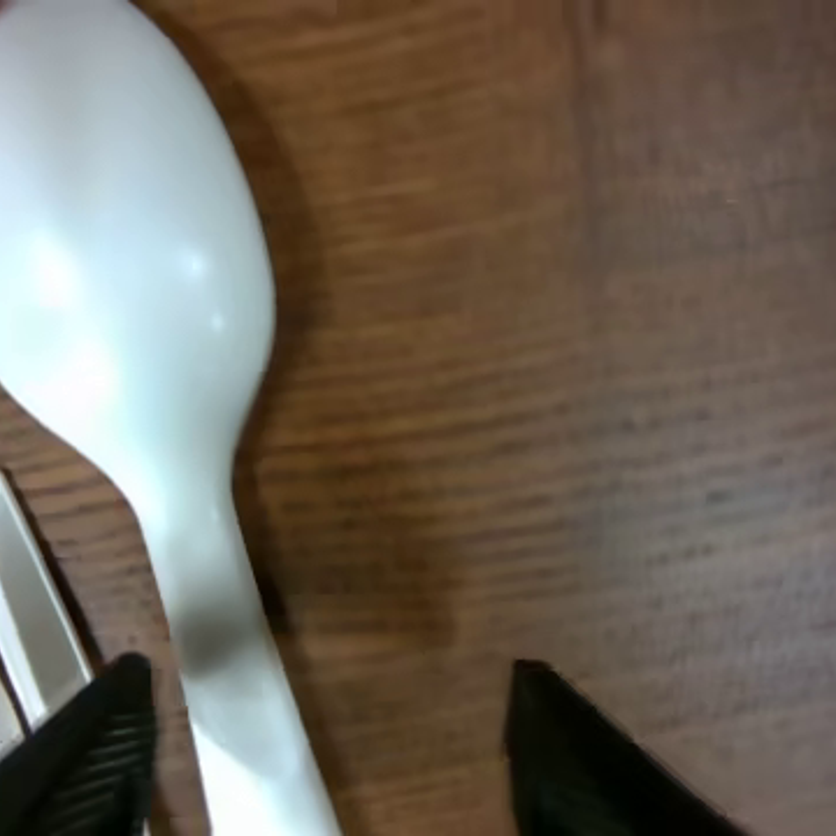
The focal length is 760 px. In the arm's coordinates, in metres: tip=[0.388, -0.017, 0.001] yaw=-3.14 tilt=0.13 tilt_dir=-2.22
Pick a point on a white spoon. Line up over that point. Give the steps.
White spoon: pixel (117, 305)
Where the gripper would land: (321, 629)
Error right in the image: about -0.023 m
Error up in the image: about 0.049 m
Image right, in the arm's axes = (cos(yaw), sin(yaw)) = (cos(-3.14), sin(-3.14)) = (-1.000, -0.002)
Image up, in the arm's axes = (-sin(yaw), cos(yaw)) = (0.002, -1.000)
Move = error right * image right + error up * image up = -0.023 * (-1.000, -0.002) + 0.049 * (0.002, -1.000) = (0.023, -0.049) m
Target = tip + move = (0.388, -0.017) + (0.023, -0.049) = (0.411, -0.066) m
Length of the move = sqrt(0.023^2 + (-0.049)^2) = 0.054 m
Lined up before moving (within 0.02 m)? 0.054 >= 0.02, so no
